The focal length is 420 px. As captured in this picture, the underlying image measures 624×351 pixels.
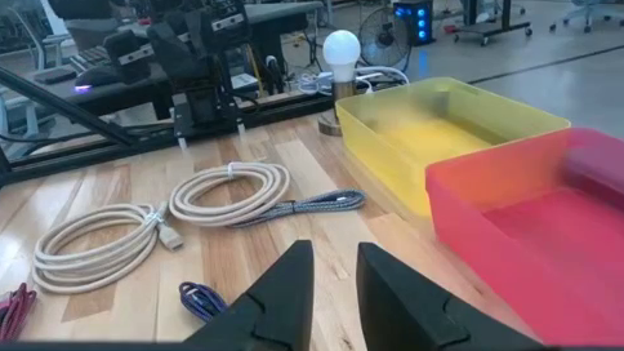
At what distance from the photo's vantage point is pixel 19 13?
390.3cm

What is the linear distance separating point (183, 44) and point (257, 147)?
7.98 inches

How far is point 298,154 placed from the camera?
2.078 ft

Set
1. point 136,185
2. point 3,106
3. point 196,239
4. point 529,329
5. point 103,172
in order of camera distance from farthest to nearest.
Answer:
1. point 3,106
2. point 103,172
3. point 136,185
4. point 196,239
5. point 529,329

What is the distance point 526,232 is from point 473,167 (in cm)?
7.8

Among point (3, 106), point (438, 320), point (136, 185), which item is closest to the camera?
point (438, 320)

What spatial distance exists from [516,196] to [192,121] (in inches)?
21.11

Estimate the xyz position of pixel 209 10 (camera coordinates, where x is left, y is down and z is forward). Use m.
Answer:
(0.133, -0.213, 0.549)

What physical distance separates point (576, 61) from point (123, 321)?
4205 millimetres

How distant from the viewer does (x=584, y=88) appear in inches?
121.81

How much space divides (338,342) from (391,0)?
15.788 ft

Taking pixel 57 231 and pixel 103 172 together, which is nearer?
pixel 57 231

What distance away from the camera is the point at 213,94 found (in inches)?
28.95

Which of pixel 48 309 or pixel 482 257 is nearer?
pixel 482 257

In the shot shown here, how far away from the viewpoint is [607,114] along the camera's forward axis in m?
2.653

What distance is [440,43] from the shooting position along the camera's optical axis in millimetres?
4847

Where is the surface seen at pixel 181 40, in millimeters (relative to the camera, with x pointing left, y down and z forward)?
(167, -172, 537)

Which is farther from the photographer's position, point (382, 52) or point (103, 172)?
point (382, 52)

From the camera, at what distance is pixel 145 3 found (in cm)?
54.2

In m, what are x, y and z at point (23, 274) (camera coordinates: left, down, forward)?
(0.315, 0.108, 0.445)

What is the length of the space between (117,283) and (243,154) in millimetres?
300

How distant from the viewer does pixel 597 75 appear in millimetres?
3267

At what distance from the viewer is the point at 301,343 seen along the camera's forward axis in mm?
72
